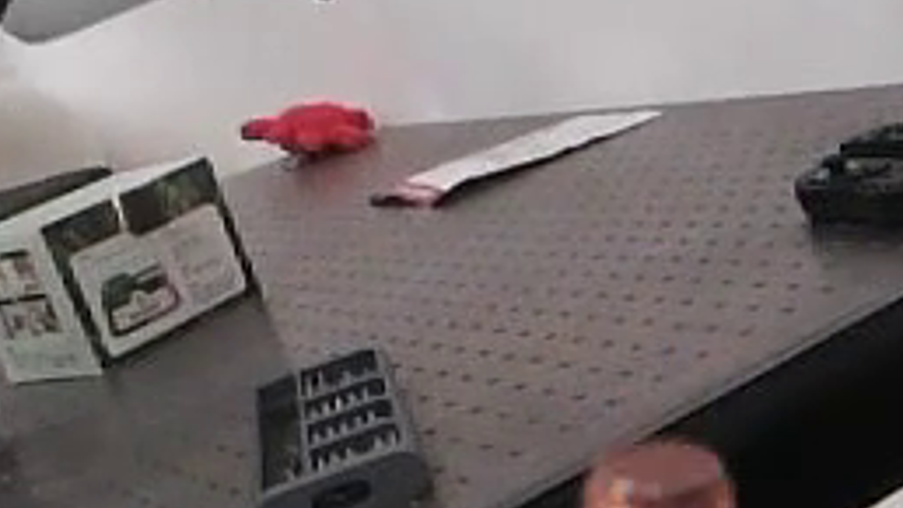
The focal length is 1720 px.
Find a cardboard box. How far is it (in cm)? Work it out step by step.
Position in the image: (92, 275)
Edges: (74, 195), (138, 347)
Span in the image = √((138 − 74)² + (347 − 195)²) = 165 px
Physical span ≈ 9.9 cm
Distance from the camera = focal length × physical span / span in the image = 1720 × 9.9 / 165 = 103.2 cm
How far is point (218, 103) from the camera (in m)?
2.189
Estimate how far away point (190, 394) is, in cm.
93.7
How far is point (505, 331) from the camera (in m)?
0.867
